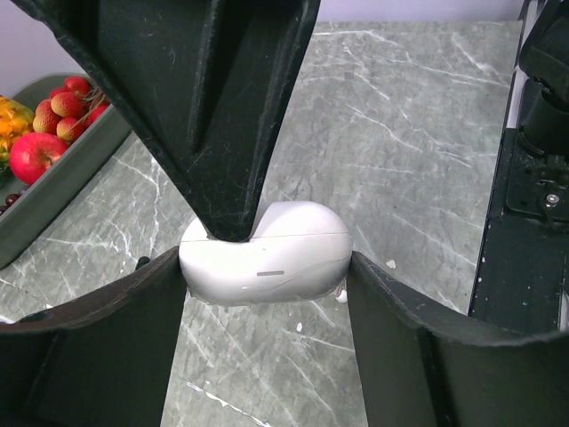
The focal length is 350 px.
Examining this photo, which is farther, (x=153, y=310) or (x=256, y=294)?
(x=256, y=294)

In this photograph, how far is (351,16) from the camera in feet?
2.016

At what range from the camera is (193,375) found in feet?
1.053

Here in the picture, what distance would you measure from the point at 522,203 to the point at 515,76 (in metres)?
0.202

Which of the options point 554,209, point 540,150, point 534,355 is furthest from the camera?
point 540,150

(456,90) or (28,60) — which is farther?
(28,60)

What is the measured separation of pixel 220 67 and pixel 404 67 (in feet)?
1.554

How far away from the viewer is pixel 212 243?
12.5 cm

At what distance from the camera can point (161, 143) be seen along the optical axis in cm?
10.2

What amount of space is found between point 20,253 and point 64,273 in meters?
0.091

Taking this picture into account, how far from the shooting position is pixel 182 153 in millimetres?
105

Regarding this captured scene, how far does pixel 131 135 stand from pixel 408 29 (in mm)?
472

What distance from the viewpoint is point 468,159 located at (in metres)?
0.381

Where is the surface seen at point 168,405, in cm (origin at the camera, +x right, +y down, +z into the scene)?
(-10.4, 17.1, 31.2)

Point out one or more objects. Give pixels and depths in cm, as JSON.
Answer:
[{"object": "glossy white pill-shaped charging case", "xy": [268, 253], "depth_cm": 12.4}]

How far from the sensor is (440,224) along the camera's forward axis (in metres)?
0.347

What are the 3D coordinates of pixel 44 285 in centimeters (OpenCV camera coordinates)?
(-29.7, 8.6, 42.7)

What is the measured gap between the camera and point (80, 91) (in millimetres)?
562
